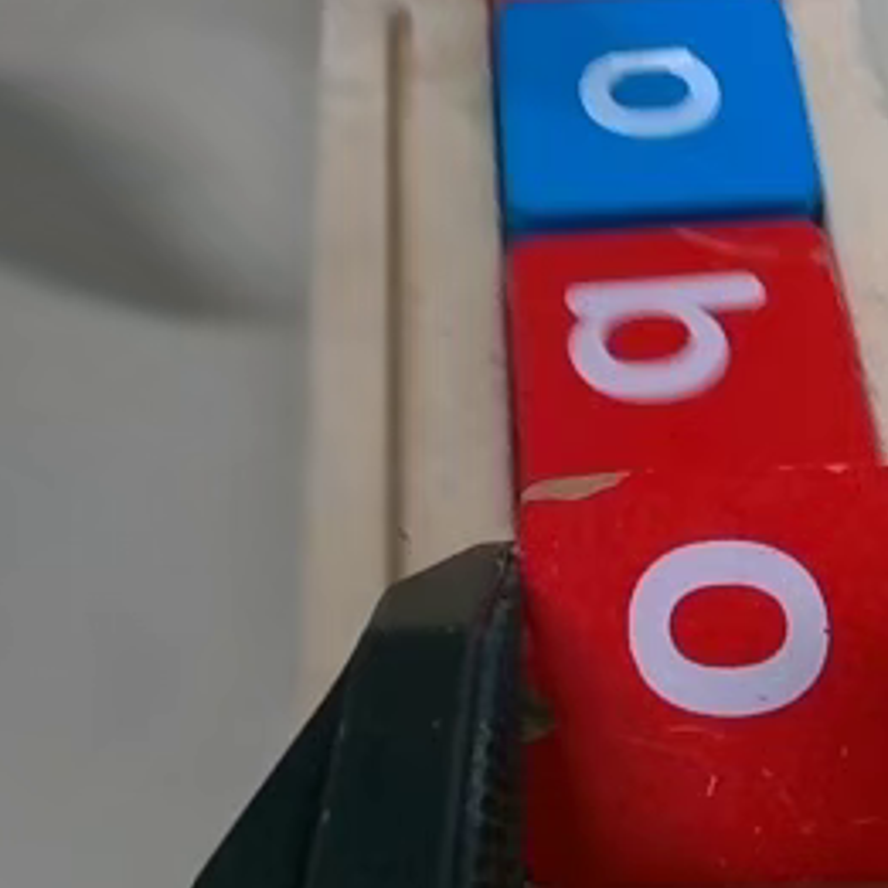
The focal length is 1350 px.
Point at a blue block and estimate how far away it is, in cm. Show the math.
Location: (651, 107)
Edges: (497, 116), (799, 98)
Size in pixels = sqrt((799 - 497)**2 + (116 - 98)**2) = 303 px
Real size ~ 2.9 cm
Depth = focal length * real size / size in pixels = 1350 * 2.9 / 303 = 12.9 cm
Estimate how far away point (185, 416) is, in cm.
12.6
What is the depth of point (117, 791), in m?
0.108
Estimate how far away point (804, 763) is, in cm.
8.9
